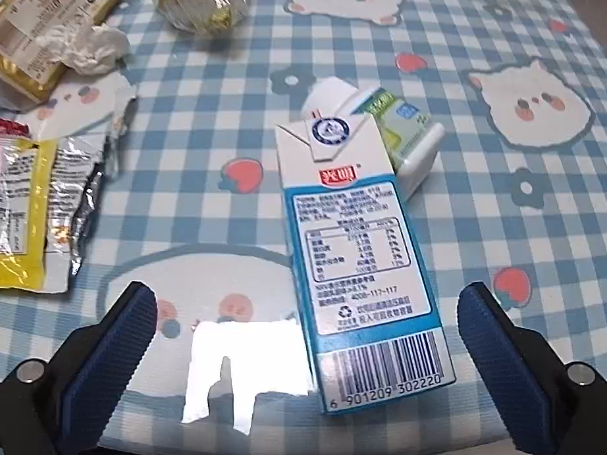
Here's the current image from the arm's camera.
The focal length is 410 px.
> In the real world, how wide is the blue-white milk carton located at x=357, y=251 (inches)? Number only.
1.6
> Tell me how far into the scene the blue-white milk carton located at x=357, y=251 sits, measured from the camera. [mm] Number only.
130
